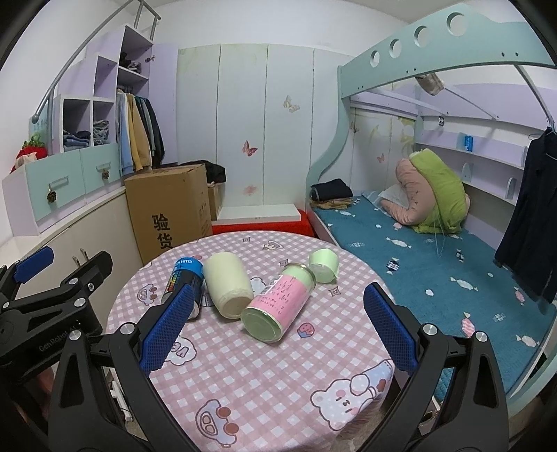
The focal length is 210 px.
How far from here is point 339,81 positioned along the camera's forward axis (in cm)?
149.9

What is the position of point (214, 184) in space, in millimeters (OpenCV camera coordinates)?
(-483, -296, 1543)

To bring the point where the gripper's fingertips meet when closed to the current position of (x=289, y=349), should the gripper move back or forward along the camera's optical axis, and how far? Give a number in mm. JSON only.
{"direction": "forward", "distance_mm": 146}

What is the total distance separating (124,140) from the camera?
1.008m

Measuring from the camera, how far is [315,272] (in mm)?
411

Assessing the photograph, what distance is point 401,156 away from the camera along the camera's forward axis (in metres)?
1.851

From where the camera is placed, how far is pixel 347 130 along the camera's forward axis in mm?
1689

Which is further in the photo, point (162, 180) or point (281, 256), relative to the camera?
point (162, 180)

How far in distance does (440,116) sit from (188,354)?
7.315 feet

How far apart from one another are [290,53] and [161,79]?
3.654 feet

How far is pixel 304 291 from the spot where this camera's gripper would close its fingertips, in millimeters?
217

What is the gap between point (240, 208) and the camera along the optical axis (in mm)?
1828

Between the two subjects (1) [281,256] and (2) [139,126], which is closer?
(1) [281,256]

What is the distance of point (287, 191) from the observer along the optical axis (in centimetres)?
189.3

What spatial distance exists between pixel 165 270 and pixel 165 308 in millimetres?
438

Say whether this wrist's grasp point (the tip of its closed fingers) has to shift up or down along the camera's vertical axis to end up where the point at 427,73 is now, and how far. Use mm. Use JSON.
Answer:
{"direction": "up", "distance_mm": 704}

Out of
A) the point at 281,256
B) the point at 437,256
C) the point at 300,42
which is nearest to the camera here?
the point at 281,256

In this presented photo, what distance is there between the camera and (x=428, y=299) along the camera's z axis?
0.684 m

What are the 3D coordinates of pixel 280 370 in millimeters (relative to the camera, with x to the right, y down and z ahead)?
(2, 199, 241)

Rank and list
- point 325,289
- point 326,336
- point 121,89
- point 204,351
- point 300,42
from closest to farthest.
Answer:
point 204,351 → point 326,336 → point 325,289 → point 121,89 → point 300,42

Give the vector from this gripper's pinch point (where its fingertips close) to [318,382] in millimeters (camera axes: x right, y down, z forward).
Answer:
(51, 172, 90)

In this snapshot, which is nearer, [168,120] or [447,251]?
[447,251]

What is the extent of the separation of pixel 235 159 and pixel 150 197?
86.8cm

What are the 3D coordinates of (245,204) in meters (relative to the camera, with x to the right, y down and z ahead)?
(-0.300, -0.175, 1.891)

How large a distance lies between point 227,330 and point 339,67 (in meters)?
1.987

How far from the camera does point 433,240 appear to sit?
1150 millimetres

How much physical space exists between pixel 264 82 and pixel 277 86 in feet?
0.390
